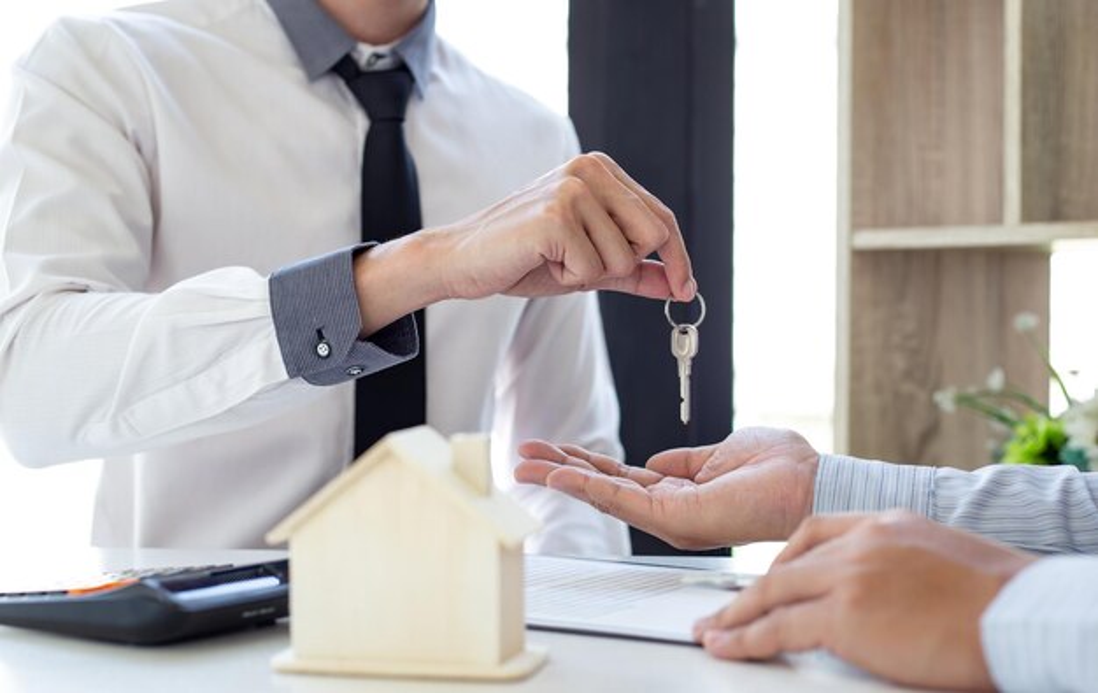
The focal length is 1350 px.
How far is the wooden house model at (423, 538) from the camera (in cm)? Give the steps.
Endpoints: (269, 534), (529, 534)
Actual size ~ 14.9 cm
Size in the image = 529 - 269 = 260 px
Distance = focal length * actual size / size in the image = 1350 * 14.9 / 260 = 77.4 cm
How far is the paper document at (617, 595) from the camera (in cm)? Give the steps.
Endpoints: (524, 571), (736, 594)
Actual size ~ 16.1 cm
Size in the image = sqrt((736 - 524)**2 + (594 - 571)**2) = 213 px
Distance = focal length * actual size / size in the image = 1350 * 16.1 / 213 = 102.0 cm
